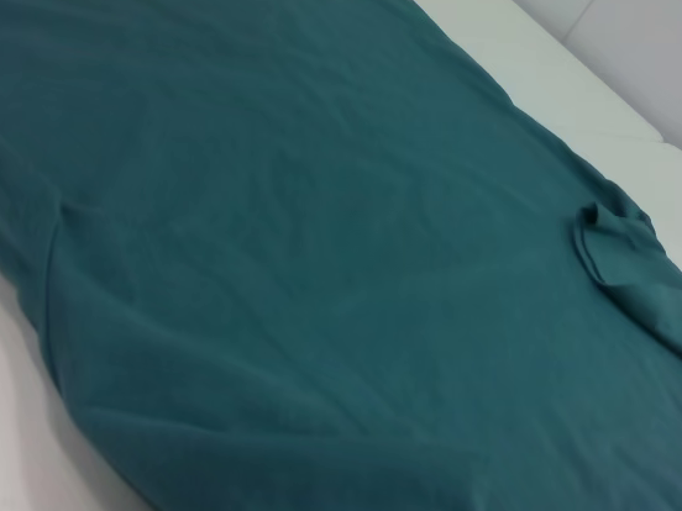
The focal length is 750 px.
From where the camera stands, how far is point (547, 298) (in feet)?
1.42

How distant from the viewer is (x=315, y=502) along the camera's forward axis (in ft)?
0.78

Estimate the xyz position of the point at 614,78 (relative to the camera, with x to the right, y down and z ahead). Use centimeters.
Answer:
(33.2, -21.6, 93.0)

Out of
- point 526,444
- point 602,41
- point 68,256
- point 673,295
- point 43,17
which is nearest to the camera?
point 68,256

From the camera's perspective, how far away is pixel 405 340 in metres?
0.33

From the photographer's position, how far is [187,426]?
23.0 cm

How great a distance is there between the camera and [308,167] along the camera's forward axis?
0.41 m

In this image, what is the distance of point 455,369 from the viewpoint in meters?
0.34

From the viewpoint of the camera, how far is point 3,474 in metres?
0.21

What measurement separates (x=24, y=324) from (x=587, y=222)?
391 millimetres

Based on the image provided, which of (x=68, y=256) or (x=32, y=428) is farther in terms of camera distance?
(x=68, y=256)

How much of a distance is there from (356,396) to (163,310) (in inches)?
3.16

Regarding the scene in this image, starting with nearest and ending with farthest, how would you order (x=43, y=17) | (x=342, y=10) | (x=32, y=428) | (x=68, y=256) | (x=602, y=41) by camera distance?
(x=32, y=428) → (x=68, y=256) → (x=43, y=17) → (x=342, y=10) → (x=602, y=41)

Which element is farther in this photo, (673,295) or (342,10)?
(342,10)

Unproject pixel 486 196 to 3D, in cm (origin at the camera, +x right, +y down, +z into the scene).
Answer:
(9.5, -3.8, 49.4)

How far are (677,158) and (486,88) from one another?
29.7 centimetres

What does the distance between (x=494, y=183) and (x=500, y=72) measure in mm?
263

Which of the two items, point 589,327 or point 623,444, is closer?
point 623,444

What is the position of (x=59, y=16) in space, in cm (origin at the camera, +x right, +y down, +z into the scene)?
(-14.8, -12.6, 40.0)

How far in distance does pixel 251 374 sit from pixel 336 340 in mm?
55

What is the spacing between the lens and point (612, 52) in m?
0.93

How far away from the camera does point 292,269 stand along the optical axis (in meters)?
0.33

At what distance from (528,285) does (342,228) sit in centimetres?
12.1
